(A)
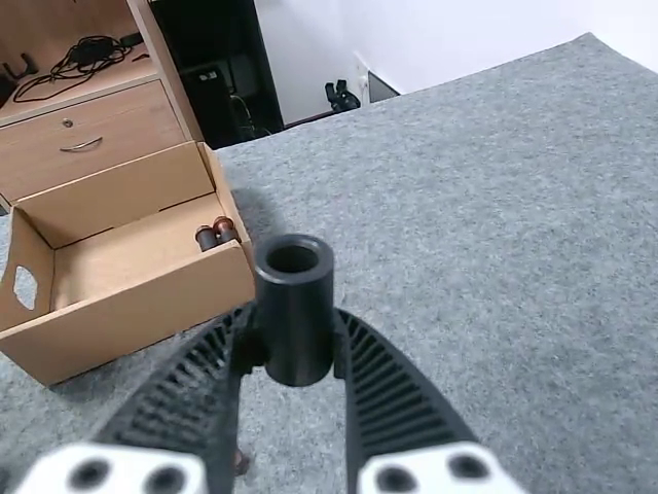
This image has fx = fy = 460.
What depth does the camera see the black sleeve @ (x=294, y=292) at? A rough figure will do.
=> It's about 11 cm away.
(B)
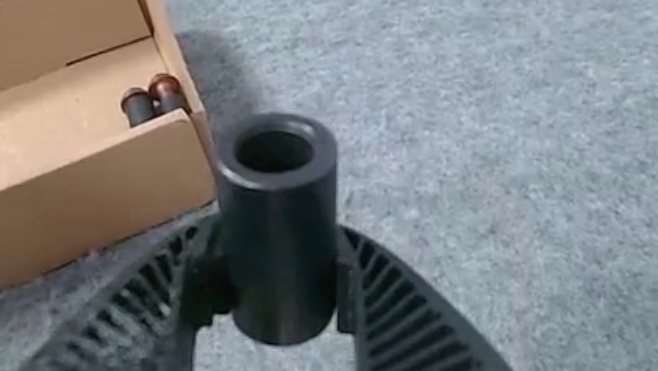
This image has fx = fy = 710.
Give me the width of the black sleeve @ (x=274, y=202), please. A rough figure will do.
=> Close to 2 cm.
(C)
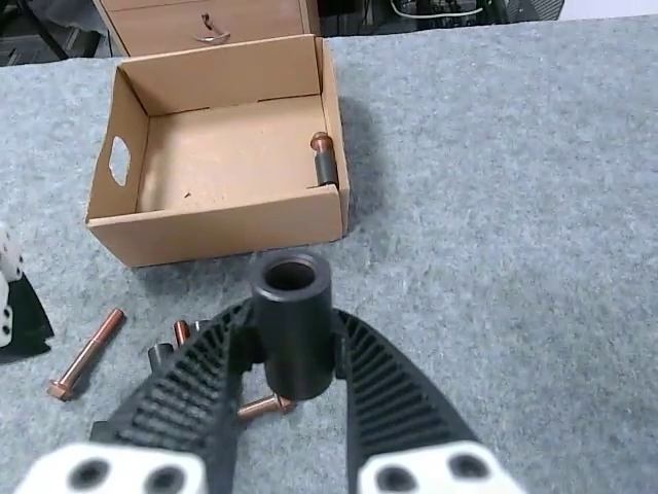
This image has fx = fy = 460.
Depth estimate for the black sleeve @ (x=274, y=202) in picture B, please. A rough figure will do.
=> Depth: 11 cm.
